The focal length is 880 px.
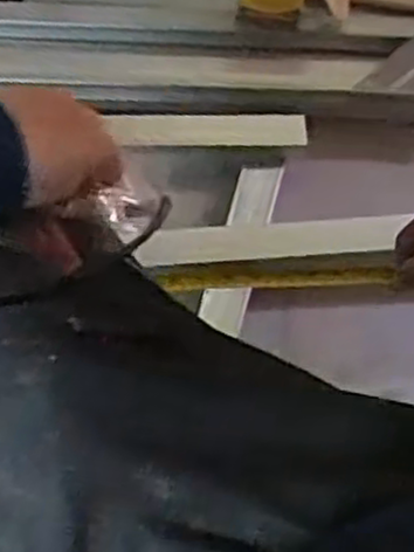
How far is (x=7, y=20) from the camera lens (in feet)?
3.619

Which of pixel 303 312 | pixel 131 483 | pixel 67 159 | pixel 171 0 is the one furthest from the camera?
pixel 171 0

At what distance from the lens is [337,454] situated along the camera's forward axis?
0.495 meters

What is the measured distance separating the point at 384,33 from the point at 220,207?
29.3 centimetres

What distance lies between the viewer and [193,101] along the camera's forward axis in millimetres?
1060

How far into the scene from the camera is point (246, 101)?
3.506 feet

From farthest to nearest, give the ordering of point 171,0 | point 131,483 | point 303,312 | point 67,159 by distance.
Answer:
1. point 171,0
2. point 303,312
3. point 131,483
4. point 67,159

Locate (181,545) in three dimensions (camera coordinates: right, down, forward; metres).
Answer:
(-0.014, 0.145, 0.471)

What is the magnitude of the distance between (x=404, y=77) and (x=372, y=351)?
328 millimetres

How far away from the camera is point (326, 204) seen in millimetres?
1073

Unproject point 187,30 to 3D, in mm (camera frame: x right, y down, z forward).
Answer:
(-25, -305, 1106)

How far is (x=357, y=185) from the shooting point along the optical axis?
1073 millimetres

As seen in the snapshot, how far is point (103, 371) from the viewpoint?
486 millimetres

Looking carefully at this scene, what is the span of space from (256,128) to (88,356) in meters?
0.611

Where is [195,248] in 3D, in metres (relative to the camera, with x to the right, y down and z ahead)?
(-0.013, -0.030, 0.968)

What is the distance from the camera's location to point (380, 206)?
42.96 inches

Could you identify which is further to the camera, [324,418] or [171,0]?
[171,0]

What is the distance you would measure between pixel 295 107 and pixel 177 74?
0.146 m

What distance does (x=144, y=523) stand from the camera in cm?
47.0

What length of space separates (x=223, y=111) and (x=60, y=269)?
666 mm

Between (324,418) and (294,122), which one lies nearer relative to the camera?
(324,418)

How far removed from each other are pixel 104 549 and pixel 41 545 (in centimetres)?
3.5

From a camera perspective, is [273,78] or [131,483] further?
[273,78]
